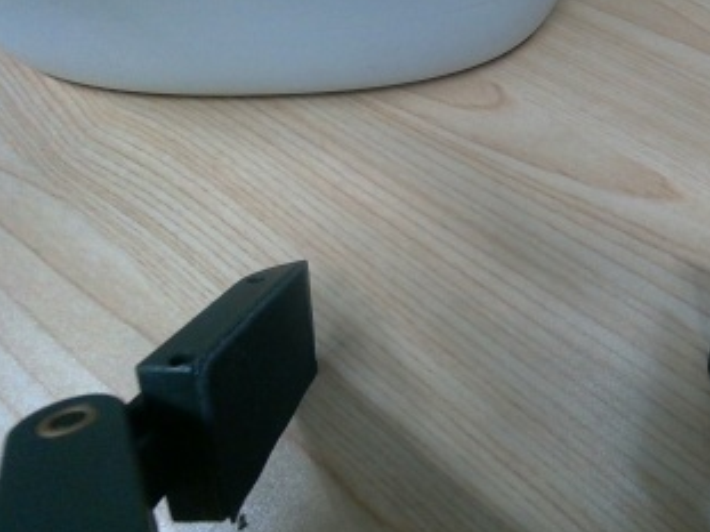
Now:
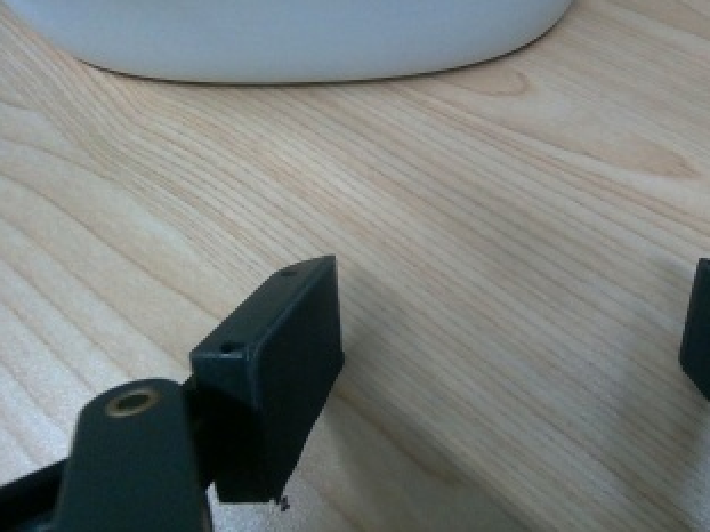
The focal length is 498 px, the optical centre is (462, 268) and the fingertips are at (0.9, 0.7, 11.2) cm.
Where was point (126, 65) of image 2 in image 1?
[84, 74]
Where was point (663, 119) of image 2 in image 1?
[645, 135]
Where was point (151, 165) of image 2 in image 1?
[105, 183]
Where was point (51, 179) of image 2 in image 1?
out of view
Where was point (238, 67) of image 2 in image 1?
[197, 79]
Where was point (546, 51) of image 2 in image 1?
[524, 60]
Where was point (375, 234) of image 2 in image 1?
[337, 257]
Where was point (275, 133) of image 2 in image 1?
[235, 148]
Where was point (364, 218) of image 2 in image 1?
[326, 240]
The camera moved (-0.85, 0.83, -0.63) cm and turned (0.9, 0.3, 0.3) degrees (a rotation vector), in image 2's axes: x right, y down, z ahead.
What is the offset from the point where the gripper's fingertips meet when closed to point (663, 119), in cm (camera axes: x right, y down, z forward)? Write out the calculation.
In image 1: (645, 135)
Lens distortion: small
Without the rotation = (645, 135) rotated by (-0.9, -0.3, -0.3) degrees = (641, 143)
Disparity in y = 143 - 119 = 24 px
Pixels from centre = 143 - 268 = -125 px
Depth = (focal length * move down - pixels from centre * move ahead) / disparity = (498 * 0.83 - (-125) * (-0.63)) / 24 = (413.34 - 78.75) / 24 = 334.59 / 24 = 13.9 cm
Right of the camera = (x - centre x) * depth / focal length = (663 - 462) * 13.9 / 498 = 5.6 cm
Down from the camera = (y - centre y) * depth / focal length = (119 - 268) * 13.9 / 498 = -4.2 cm
From the fingertips = (right, down, depth) - fingertips = (5.6, -4.2, 13.9) - (0.9, 0.7, 11.2) = (4.7, -4.9, 2.7) cm
Between the fingers? no
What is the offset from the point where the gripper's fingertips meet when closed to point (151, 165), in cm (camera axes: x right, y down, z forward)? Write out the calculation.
In image 1: (105, 183)
Lens distortion: small
Without the rotation = (105, 183) rotated by (-0.9, -0.3, -0.3) degrees = (102, 193)
Disparity in x = 102 - 151 = -49 px
Pixels from centre = 102 - 462 = -360 px
Depth = (focal length * move right - pixels from centre * move ahead) / disparity = (498 * (-0.85) - (-360) * (-0.63)) / (-49) = (-423.3 - 226.8) / (-49) = -650.1 / (-49) = 13.3 cm
Right of the camera = (x - centre x) * depth / focal length = (151 - 462) * 13.3 / 498 = -8.3 cm
Down from the camera = (y - centre y) * depth / focal length = (165 - 268) * 13.3 / 498 = -2.8 cm
From the fingertips = (right, down, depth) - fingertips = (-8.3, -2.8, 13.3) - (0.9, 0.7, 11.2) = (-9.2, -3.5, 2.1) cm
Between the fingers? no
